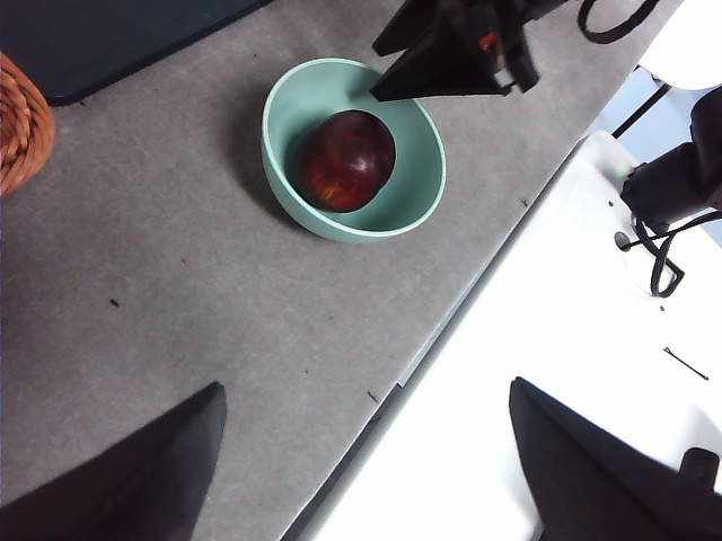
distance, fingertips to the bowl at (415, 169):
24.9 cm
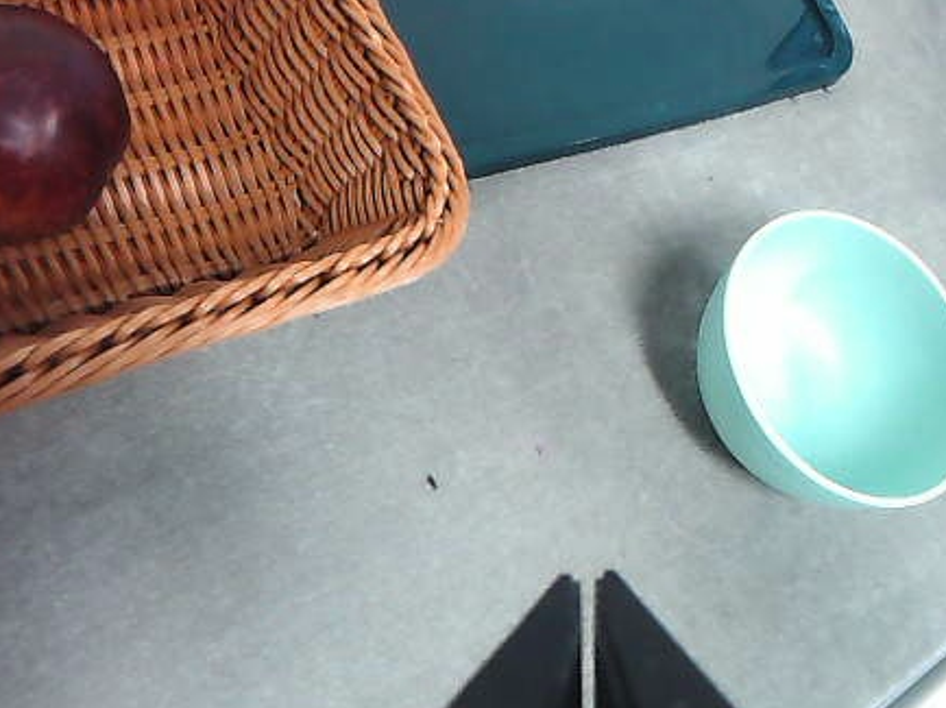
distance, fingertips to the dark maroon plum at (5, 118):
22.2 cm
